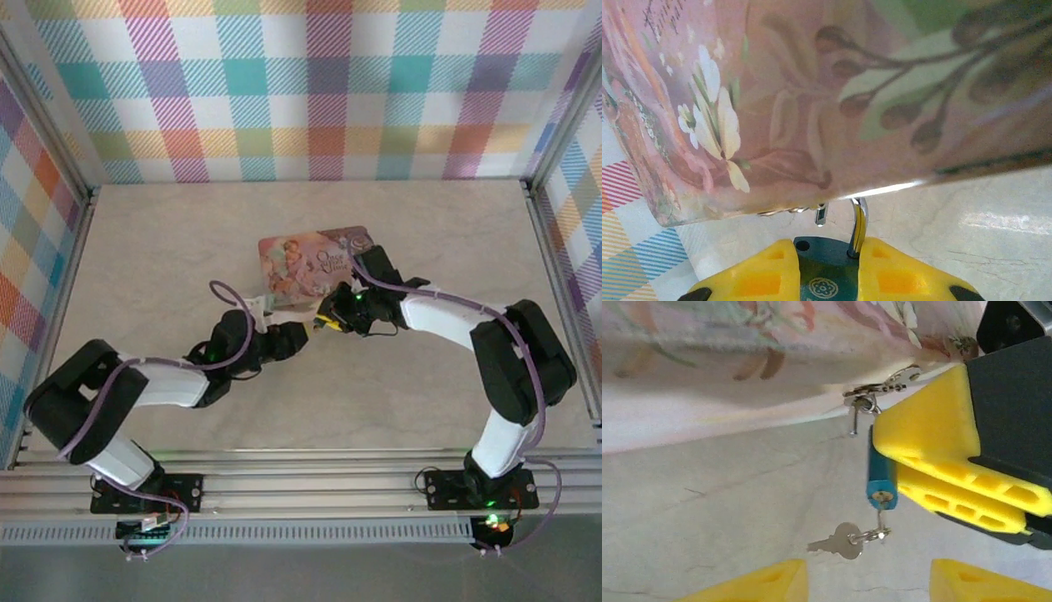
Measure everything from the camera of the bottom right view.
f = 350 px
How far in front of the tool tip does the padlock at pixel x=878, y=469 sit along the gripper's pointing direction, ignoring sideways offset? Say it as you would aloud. Four centimetres
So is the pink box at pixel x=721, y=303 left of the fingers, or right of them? Left
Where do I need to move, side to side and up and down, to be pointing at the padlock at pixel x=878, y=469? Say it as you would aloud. Zero centimetres right, one centimetre up
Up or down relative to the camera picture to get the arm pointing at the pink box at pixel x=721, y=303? Up
